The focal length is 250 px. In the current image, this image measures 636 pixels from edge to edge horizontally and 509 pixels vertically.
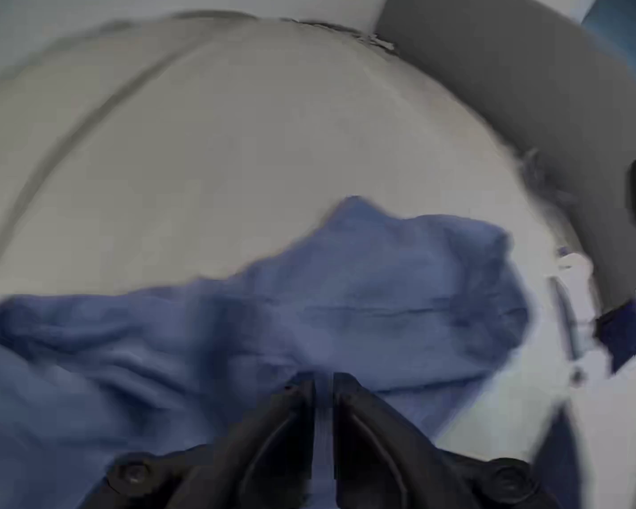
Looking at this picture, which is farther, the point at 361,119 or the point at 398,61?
the point at 398,61

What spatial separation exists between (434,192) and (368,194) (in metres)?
0.104

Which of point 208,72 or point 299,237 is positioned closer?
point 299,237

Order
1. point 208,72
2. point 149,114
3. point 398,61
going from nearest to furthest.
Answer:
point 149,114 < point 208,72 < point 398,61

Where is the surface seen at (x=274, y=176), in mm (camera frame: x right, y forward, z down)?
(-38, 210, -67)

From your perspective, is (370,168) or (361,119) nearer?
(370,168)

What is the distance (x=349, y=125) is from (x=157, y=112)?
0.232 metres

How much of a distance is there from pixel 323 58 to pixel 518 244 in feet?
1.779

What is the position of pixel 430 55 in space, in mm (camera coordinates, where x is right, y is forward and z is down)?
(421, 719, -780)

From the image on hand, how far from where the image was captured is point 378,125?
32.8 centimetres

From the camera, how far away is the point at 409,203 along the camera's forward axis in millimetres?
251

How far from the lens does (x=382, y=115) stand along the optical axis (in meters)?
0.354

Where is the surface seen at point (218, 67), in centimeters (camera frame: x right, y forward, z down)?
(-16.0, 31.2, -29.8)

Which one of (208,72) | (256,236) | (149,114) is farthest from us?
(208,72)

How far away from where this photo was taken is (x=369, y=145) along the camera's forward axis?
0.941 feet

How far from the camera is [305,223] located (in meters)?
0.195

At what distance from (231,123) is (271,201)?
4.59 inches

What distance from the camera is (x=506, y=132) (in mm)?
562

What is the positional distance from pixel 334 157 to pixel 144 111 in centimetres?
22.3

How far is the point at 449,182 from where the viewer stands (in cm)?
30.8

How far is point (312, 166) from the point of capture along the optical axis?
23.1 cm

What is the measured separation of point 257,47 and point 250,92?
0.265 metres

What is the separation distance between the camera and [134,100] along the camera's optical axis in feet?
0.722
